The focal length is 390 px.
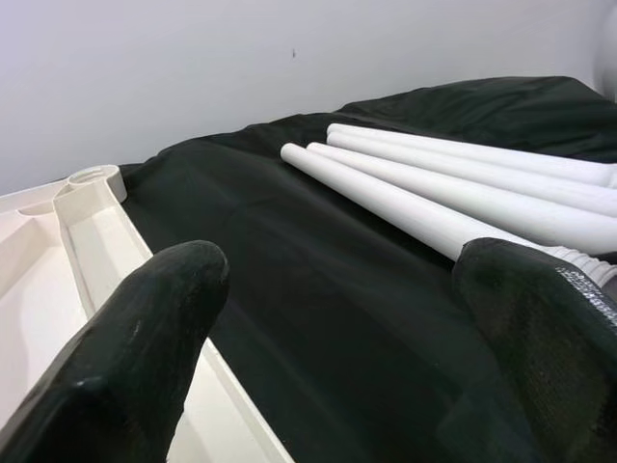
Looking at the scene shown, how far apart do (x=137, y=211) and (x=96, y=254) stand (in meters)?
0.12

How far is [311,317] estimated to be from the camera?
260 mm

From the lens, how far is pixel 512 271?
7.9cm

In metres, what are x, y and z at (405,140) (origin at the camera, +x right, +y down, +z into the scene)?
(0.109, -0.107, 0.462)

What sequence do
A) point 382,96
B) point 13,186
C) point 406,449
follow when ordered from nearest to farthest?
point 406,449 < point 13,186 < point 382,96

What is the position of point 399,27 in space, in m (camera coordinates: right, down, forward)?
(0.175, -0.412, 0.791)

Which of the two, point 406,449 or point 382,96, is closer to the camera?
point 406,449

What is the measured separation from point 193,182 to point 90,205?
119 mm

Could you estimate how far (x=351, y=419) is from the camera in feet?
0.63

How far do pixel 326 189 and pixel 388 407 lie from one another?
0.28 metres

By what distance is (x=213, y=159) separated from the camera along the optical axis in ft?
1.72

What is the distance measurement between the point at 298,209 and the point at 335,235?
0.219ft

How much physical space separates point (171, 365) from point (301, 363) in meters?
0.17

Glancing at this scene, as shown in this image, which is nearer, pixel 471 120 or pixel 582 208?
pixel 582 208

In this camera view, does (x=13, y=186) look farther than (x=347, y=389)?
Yes

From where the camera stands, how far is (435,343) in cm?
22.7

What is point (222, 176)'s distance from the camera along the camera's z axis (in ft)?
1.58

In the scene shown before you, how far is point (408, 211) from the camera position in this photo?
33.4 centimetres

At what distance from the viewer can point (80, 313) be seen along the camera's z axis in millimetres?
265

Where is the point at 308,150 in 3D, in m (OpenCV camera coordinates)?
(-0.006, -0.098, 0.484)

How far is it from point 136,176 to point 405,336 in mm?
410

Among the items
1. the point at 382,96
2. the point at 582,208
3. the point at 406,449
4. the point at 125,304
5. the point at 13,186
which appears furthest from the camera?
the point at 382,96

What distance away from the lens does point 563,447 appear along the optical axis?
2.55 inches
